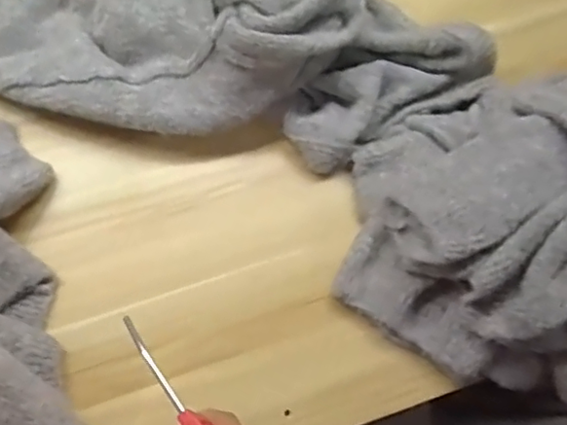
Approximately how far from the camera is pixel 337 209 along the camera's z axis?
0.719 metres

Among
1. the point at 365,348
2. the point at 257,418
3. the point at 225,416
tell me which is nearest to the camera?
the point at 225,416

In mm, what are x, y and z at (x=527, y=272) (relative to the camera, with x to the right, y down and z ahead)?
(238, 62, 642)

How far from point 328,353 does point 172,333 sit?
0.174 meters

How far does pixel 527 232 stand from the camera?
639 mm

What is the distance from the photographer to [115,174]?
68.8 centimetres

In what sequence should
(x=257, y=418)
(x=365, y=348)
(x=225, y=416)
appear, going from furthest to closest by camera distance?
(x=365, y=348), (x=257, y=418), (x=225, y=416)

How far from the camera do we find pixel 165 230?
2.228ft

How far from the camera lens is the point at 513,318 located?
0.640 metres

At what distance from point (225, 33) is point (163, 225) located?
0.226m

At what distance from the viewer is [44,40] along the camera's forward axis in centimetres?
69.1

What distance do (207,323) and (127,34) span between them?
35.2 centimetres

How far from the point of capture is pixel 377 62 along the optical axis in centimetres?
74.9

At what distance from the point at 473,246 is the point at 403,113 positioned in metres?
0.202

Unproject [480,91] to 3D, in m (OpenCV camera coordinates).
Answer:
(0.224, -0.140, 0.754)

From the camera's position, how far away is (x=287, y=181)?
730mm

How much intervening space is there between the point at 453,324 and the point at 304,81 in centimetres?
32.3

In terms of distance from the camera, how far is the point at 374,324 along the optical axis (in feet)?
2.209

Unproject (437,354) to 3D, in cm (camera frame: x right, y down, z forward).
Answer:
(15.9, 15.3, 66.0)

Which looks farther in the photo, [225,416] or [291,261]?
[291,261]

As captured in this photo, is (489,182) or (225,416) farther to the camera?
(489,182)

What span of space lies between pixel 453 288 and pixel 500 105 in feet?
0.698

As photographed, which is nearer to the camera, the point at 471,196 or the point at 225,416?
the point at 225,416
